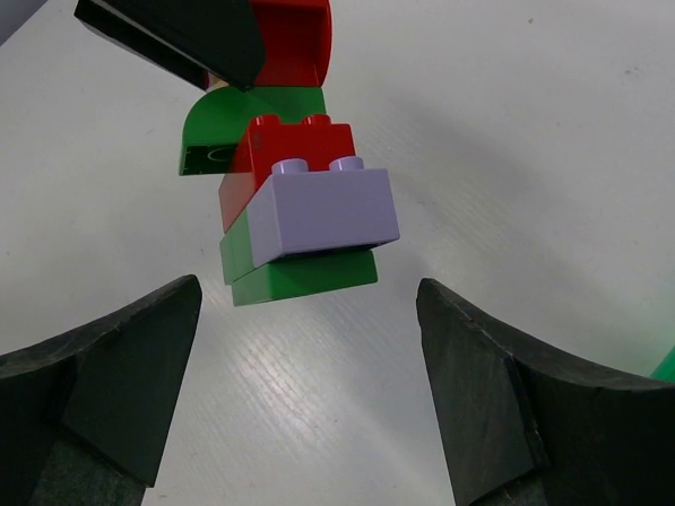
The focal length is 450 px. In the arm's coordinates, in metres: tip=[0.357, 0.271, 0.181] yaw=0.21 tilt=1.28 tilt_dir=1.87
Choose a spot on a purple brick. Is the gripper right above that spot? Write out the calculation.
Purple brick: pixel (330, 214)
Spot straight below the gripper: (306, 287)
Gap right in the image ≈ 0.021 m
Gap up in the image ≈ 0.006 m
Image right, in the arm's axes = (cos(yaw), sin(yaw)) = (cos(0.21), sin(0.21)) = (0.978, 0.208)
Image up, in the arm's axes = (-sin(yaw), cos(yaw)) = (-0.208, 0.978)
Move = gap right × image right + gap up × image up = 0.021 × (0.978, 0.208) + 0.006 × (-0.208, 0.978) = (0.019, 0.010) m
Target = tip + move = (0.357, 0.271) + (0.019, 0.010) = (0.376, 0.281) m
Length of the move = √(0.019² + 0.010²) = 0.021 m
Lined up (within 0.02 m)? 0.021 ≥ 0.02, so no
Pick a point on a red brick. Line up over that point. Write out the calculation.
Red brick: pixel (292, 149)
Spot straight below the gripper: (306, 287)
Gap right in the image ≈ 0.009 m, ignoring height (the point only appears left of the landing spot because of the viewpoint)
Gap up in the image ≈ 0.029 m
Image right, in the arm's axes = (cos(yaw), sin(yaw)) = (cos(0.21), sin(0.21)) = (0.978, 0.208)
Image up, in the arm's axes = (-sin(yaw), cos(yaw)) = (-0.208, 0.978)
Move = gap right × image right + gap up × image up = 0.009 × (0.978, 0.208) + 0.029 × (-0.208, 0.978) = (0.003, 0.030) m
Target = tip + move = (0.357, 0.271) + (0.003, 0.030) = (0.360, 0.301) m
Length of the move = √(0.003² + 0.030²) = 0.030 m
Lined up to begin with (within 0.02 m)? 0.030 ≥ 0.02, so no
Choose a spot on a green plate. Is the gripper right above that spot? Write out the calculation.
Green plate: pixel (302, 277)
Spot straight below the gripper: (306, 287)
Gap right in the image ≈ 0.010 m
Gap up in the image ≈ -0.006 m, ignoring height (the point only appears above the landing spot because of the viewpoint)
Image right, in the arm's axes = (cos(yaw), sin(yaw)) = (cos(0.21), sin(0.21)) = (0.978, 0.208)
Image up, in the arm's axes = (-sin(yaw), cos(yaw)) = (-0.208, 0.978)
Move = gap right × image right + gap up × image up = 0.010 × (0.978, 0.208) + (-0.006) × (-0.208, 0.978) = (0.011, -0.004) m
Target = tip + move = (0.357, 0.271) + (0.011, -0.004) = (0.368, 0.267) m
Length of the move = √(0.011² + (-0.004)²) = 0.012 m
Lined up (within 0.02 m)? 0.012 < 0.02, so yes
